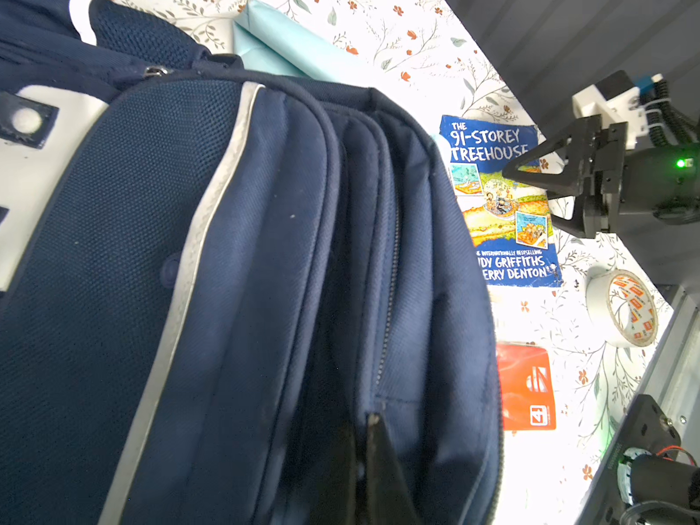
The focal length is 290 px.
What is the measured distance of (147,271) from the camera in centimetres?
12.7

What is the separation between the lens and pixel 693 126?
25.2 cm

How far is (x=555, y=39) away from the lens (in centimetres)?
42.3

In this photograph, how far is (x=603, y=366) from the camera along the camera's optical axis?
0.36 metres

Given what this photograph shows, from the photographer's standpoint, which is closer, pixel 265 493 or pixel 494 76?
pixel 265 493

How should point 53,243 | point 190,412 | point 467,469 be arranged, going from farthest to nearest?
point 53,243 → point 190,412 → point 467,469

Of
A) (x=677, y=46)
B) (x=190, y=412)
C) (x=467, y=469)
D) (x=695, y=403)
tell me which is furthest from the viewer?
(x=695, y=403)

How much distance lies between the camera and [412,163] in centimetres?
11.4

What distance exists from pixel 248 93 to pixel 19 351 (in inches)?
5.51

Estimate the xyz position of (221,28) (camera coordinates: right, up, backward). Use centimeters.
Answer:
(-13.7, 23.5, -31.9)

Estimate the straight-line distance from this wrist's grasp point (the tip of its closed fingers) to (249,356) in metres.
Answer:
0.04

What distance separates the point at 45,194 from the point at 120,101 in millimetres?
68

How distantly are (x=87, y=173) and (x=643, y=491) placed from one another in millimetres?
521

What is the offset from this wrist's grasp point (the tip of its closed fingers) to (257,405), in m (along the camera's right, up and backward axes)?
(-0.032, 0.007, -0.002)

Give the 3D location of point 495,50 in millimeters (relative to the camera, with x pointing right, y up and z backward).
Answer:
(247, 337, -490)

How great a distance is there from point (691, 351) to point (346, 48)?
2.057ft

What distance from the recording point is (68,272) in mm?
133

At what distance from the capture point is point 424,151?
11.6 cm

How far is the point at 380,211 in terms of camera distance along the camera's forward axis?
10.4cm

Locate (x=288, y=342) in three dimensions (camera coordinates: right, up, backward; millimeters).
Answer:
(-20, -25, -97)

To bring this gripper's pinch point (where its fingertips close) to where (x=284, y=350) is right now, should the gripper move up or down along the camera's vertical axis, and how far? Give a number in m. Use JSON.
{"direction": "up", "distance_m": 0.024}

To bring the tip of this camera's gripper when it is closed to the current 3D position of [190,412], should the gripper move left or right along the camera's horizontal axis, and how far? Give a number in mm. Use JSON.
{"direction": "left", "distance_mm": 59}

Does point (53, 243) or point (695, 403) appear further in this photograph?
point (695, 403)

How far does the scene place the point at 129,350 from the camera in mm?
122

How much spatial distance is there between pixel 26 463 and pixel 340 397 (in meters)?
0.13

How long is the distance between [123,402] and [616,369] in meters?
0.50
